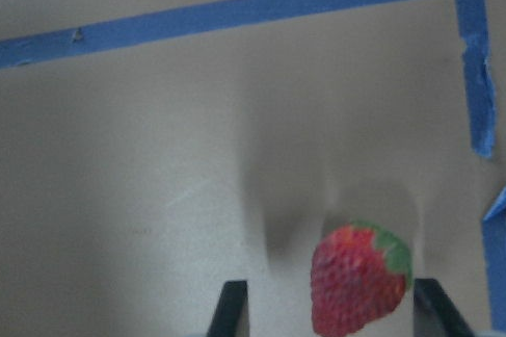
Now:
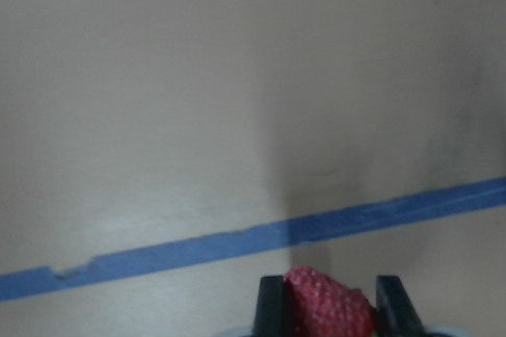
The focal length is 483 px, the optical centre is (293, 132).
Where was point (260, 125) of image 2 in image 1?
out of view
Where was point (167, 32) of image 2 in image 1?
out of view
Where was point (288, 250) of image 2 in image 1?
out of view
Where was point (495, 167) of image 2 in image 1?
out of view
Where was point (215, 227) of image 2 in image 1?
out of view
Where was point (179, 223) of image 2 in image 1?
out of view
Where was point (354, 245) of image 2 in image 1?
out of view
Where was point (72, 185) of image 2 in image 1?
out of view
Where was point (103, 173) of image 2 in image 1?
out of view
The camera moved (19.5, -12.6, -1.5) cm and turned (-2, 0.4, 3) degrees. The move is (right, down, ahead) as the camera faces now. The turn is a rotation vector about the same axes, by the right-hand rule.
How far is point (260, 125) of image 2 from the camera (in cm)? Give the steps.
Match in image 1: out of view, so can't triangulate
Depth by eye ≈ 16.6 cm
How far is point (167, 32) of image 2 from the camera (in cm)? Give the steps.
Match in image 1: out of view, so can't triangulate
Depth by eye ≈ 16.4 cm
